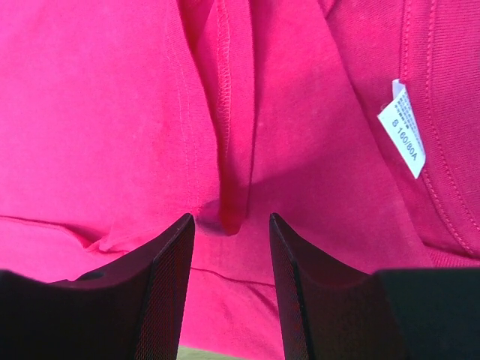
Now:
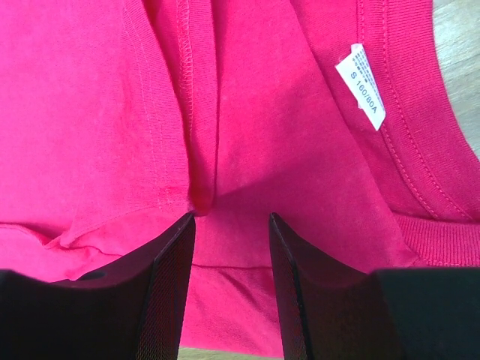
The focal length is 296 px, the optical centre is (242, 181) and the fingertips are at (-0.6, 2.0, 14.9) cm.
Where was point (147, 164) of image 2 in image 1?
[181, 183]
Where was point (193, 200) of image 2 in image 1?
[222, 220]
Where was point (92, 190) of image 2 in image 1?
[129, 202]
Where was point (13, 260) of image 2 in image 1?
[56, 257]
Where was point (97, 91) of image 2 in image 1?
[138, 110]
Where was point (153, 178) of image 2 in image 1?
[187, 197]
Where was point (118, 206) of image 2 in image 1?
[153, 220]
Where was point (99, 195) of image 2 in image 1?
[135, 207]
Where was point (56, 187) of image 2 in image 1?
[96, 194]
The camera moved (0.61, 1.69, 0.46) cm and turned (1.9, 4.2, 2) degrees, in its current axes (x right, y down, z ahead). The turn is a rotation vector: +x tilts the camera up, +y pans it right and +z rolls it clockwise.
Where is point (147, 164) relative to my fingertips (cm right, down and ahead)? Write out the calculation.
Match in image 1: (181, 183)
Lens distortion: small
Without the rotation = (181, 183) rotated by (-1.9, -4.2, -2) degrees = (158, 196)
Disparity in y = 196 - 164 = 32 px
Pixels from centre = 196 - 181 = 15 px
Depth = (focal length * move down - pixels from centre * move ahead) / disparity = (296 * 1.69 - 15 * 0.46) / 32 = (500.24 - 6.9) / 32 = 493.34 / 32 = 15.4 cm
Right of the camera = (x - centre x) * depth / focal length = (147 - 242) * 15.4 / 296 = -4.9 cm
Down from the camera = (y - centre y) * depth / focal length = (164 - 181) * 15.4 / 296 = -0.9 cm
Offset = (right, down, depth) - fingertips = (-4.9, -0.9, 15.4) - (-0.6, 2.0, 14.9) = (-4.3, -2.9, 0.5) cm
Between the fingers? no
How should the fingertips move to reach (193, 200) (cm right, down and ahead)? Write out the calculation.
Match in image 1: (222, 220)
Lens distortion: small
Without the rotation = (222, 220) rotated by (-1.9, -4.2, -2) degrees = (201, 231)
Disparity in y = 231 - 200 = 31 px
Pixels from centre = 231 - 181 = 50 px
Depth = (focal length * move down - pixels from centre * move ahead) / disparity = (296 * 1.69 - 50 * 0.46) / 31 = (500.24 - 23) / 31 = 477.24 / 31 = 15.4 cm
Right of the camera = (x - centre x) * depth / focal length = (193 - 242) * 15.4 / 296 = -2.5 cm
Down from the camera = (y - centre y) * depth / focal length = (200 - 181) * 15.4 / 296 = 1.0 cm
Offset = (right, down, depth) - fingertips = (-2.5, 1.0, 15.4) - (-0.6, 2.0, 14.9) = (-1.9, -1.0, 0.5) cm
Between the fingers? maybe
